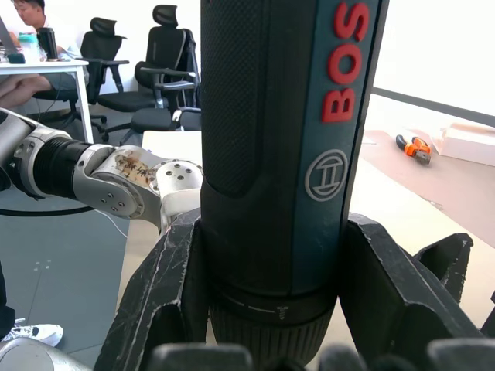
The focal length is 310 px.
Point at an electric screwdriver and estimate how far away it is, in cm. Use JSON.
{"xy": [289, 65], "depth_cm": 5.3}
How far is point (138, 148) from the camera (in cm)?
28.1
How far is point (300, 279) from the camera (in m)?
0.070
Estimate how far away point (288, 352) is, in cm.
7.9
